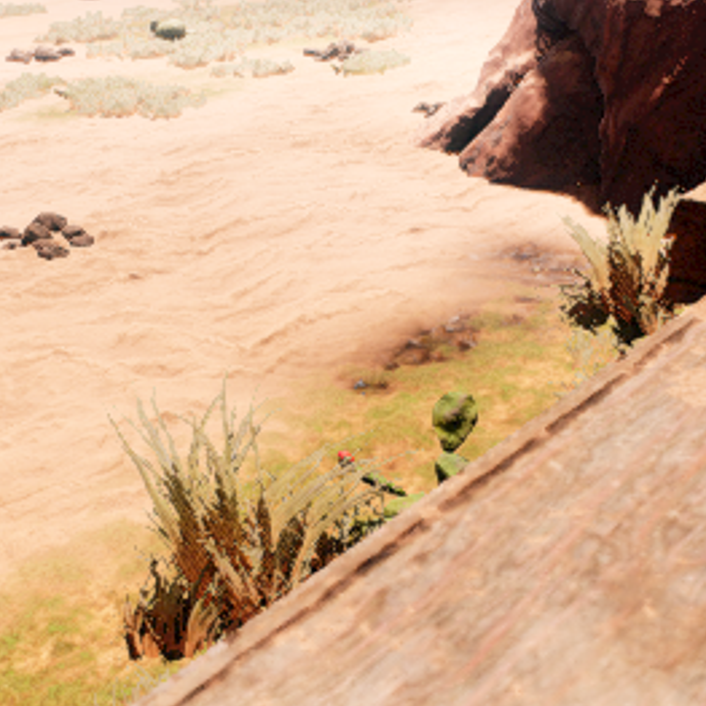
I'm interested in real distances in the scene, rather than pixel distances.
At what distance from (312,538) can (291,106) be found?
6032 millimetres

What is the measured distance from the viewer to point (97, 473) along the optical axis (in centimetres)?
262

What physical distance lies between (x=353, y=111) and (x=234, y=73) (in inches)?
90.1

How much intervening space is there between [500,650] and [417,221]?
409cm

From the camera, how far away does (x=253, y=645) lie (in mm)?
572

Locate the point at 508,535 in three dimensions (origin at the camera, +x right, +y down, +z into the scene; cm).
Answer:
(12, 15, 67)

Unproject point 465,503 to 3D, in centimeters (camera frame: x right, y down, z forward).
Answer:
(9, 13, 71)

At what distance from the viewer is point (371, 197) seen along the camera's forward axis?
16.4 feet

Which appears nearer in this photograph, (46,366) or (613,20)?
(46,366)

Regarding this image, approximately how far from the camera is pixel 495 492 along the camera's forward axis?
2.36 feet

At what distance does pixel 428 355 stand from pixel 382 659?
2.69 metres

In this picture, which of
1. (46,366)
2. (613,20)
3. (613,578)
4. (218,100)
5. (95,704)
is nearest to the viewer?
(613,578)

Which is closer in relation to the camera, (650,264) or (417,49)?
(650,264)

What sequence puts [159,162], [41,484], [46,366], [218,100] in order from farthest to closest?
[218,100] > [159,162] > [46,366] > [41,484]

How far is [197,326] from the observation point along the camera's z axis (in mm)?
3567

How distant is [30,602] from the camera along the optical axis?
2.07 meters

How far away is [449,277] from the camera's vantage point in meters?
3.84

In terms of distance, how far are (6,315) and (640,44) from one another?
10.3 ft

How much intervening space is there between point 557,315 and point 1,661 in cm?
238

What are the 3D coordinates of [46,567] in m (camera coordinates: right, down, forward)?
(-0.81, 0.58, 2.19)

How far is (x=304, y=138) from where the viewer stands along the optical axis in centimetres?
630

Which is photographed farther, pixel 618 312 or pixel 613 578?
pixel 618 312

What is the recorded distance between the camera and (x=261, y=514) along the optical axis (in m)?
2.04
